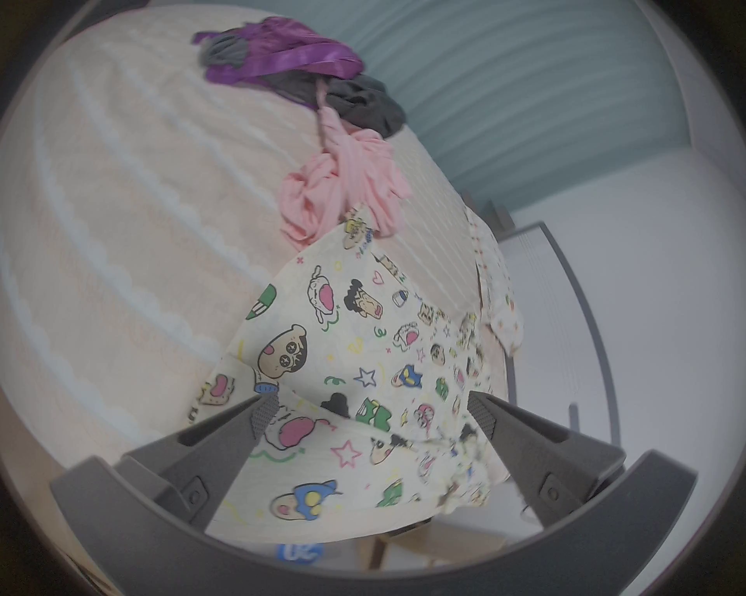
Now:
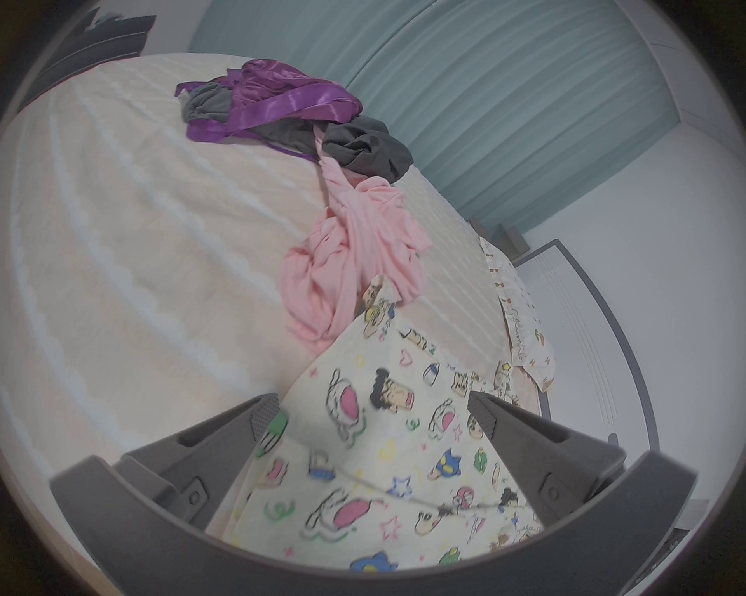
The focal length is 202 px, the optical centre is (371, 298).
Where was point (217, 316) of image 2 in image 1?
[227, 212]
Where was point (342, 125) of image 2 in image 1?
[344, 80]
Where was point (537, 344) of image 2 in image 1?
[506, 308]
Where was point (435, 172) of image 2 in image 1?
[432, 141]
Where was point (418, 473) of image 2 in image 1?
[382, 371]
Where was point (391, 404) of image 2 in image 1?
[361, 309]
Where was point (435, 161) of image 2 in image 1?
[433, 130]
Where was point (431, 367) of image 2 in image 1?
[401, 292]
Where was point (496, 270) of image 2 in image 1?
[477, 239]
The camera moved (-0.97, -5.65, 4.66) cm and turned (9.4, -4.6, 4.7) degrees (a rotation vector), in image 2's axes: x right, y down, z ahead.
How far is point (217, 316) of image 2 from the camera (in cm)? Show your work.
Same point in image 1: (227, 212)
Lens distortion: too large to triangulate
Depth: about 13.0 cm
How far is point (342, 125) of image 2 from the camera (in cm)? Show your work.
Same point in image 1: (344, 80)
Lens distortion: too large to triangulate
Depth: about 25.2 cm
